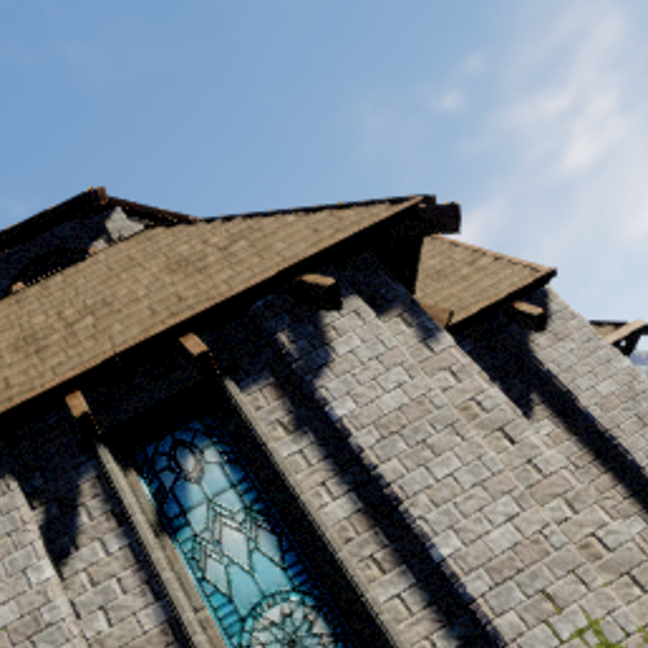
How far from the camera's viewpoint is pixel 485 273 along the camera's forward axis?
12.5m

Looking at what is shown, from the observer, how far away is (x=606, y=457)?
431 inches

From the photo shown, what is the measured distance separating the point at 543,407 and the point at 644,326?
198cm

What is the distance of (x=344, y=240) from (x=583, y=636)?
404 cm

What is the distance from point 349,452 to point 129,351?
2267 mm

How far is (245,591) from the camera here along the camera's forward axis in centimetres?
704

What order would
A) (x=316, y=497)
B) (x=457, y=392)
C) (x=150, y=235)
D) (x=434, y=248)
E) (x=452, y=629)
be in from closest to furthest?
(x=452, y=629)
(x=316, y=497)
(x=457, y=392)
(x=150, y=235)
(x=434, y=248)

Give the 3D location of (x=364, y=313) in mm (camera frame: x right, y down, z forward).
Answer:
(334, -81, 8237)

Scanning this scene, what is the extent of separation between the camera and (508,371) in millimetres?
11629

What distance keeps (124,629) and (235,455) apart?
6.24 ft

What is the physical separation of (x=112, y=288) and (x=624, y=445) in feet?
21.5

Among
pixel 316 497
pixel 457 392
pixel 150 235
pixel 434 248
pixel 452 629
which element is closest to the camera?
pixel 452 629

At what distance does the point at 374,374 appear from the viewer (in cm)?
784

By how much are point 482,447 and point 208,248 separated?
3.98 metres

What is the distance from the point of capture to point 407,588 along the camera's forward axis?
6.94 metres

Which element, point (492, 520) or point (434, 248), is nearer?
point (492, 520)

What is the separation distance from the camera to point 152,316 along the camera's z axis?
8.19 meters

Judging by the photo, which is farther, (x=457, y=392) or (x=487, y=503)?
(x=457, y=392)

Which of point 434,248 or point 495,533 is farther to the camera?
point 434,248

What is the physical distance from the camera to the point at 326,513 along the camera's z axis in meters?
7.28

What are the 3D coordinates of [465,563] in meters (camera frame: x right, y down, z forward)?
(1.06, 1.94, 6.86)

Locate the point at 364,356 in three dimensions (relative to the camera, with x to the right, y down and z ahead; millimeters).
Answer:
(322, 333, 7955)

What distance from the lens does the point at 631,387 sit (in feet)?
37.0
